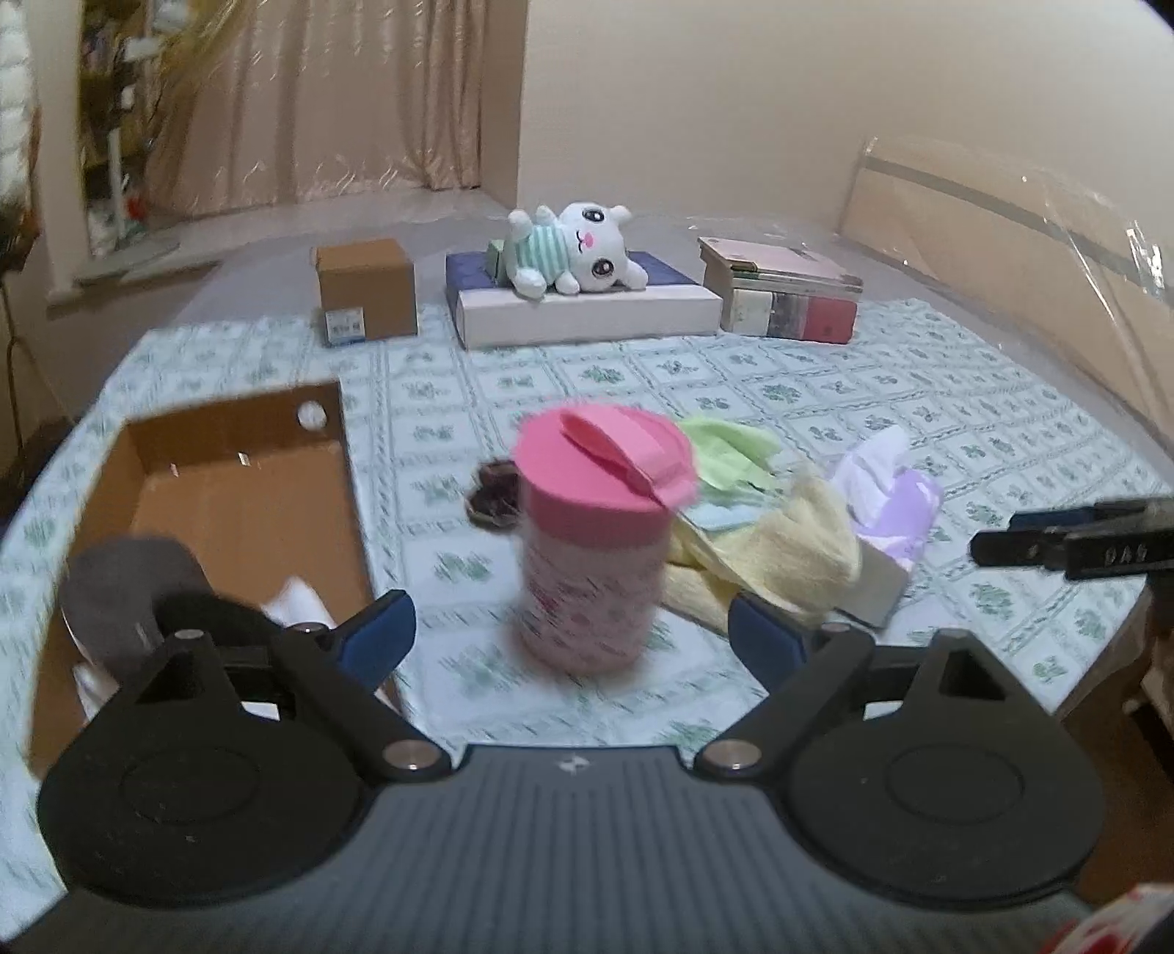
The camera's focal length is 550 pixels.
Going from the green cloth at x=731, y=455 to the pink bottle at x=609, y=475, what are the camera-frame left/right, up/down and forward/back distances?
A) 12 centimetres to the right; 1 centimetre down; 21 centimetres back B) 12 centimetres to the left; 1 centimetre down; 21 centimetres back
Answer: B)
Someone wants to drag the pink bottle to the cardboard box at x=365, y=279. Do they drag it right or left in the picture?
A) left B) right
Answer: A)
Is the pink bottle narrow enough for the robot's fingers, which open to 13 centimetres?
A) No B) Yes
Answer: B)
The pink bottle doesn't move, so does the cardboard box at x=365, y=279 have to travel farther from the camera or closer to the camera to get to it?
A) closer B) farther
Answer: A)
